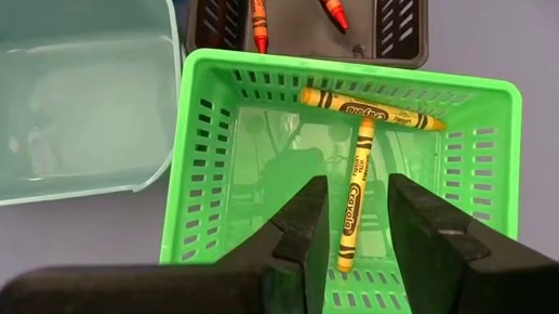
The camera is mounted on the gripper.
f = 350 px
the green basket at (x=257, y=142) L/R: left
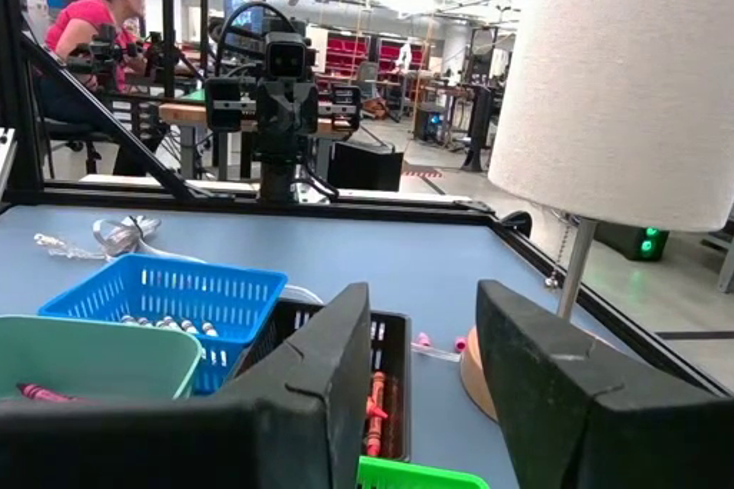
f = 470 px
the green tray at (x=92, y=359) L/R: left
